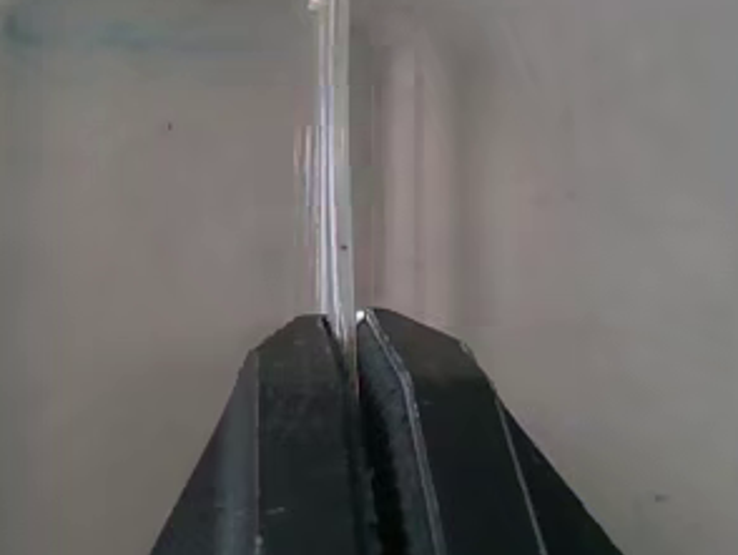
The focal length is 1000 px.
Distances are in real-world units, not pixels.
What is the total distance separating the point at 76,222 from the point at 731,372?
0.07 metres

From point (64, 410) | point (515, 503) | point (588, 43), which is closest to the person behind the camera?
point (515, 503)

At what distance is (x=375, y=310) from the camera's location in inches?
3.86

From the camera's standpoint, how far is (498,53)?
0.414 ft

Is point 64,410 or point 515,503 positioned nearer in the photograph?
point 515,503

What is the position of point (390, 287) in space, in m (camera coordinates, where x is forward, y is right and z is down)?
(0.110, 0.002, 0.001)

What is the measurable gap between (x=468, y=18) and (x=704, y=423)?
57 mm

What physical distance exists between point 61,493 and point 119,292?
0.073 ft

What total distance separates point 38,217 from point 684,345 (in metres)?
0.07

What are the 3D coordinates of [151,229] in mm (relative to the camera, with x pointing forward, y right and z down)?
(107, -24, -5)

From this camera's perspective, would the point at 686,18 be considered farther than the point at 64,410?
Yes

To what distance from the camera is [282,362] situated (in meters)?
0.09

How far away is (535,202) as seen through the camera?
0.384 feet

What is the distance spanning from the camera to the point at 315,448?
7.3cm

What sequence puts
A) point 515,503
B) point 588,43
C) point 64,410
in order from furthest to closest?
point 588,43 → point 64,410 → point 515,503

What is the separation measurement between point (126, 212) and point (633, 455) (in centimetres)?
5.9

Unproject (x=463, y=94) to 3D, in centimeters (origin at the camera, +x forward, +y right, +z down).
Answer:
(12.3, 1.1, -2.2)

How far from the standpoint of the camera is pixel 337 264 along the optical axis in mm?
109

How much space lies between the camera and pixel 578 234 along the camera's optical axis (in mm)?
116

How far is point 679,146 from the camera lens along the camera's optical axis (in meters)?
0.12

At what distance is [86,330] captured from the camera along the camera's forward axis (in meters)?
0.10

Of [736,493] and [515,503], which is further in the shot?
[736,493]

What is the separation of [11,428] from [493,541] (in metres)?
0.05
